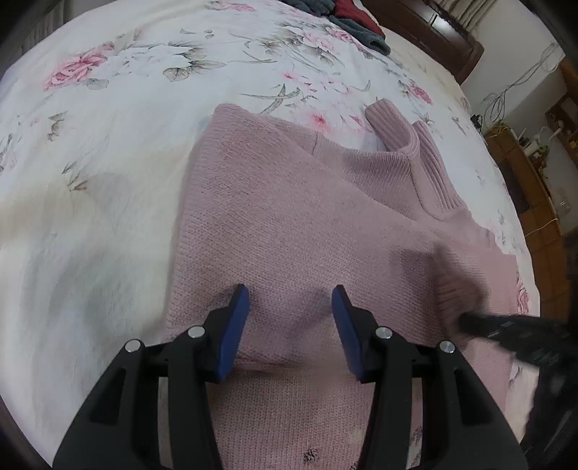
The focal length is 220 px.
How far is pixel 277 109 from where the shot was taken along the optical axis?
6.98 inches

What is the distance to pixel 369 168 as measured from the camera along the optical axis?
7.21 inches

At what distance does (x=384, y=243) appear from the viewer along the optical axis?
0.159 metres

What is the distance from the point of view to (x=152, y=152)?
112 millimetres

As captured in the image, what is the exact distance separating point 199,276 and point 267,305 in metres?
0.038

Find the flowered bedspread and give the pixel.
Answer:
[119, 108]

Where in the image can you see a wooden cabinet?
[535,187]

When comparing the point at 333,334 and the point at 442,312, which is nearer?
the point at 333,334

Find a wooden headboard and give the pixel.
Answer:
(433,36)

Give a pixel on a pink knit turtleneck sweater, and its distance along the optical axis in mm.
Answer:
[289,217], 135 mm

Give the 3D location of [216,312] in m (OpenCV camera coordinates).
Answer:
(-0.031, 0.031, 0.087)

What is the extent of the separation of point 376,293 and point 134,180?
0.553 feet

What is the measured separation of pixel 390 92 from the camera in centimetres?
34.7

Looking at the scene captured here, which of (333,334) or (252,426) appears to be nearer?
(252,426)

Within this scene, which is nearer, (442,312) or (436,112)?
(442,312)

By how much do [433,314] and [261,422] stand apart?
0.152 meters

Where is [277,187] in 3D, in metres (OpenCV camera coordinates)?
(-0.008, -0.032, 0.137)

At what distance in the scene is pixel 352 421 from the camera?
3.87 inches

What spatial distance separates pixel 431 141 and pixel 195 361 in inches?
14.18

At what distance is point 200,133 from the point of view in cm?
13.2

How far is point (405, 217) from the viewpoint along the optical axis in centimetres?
18.2
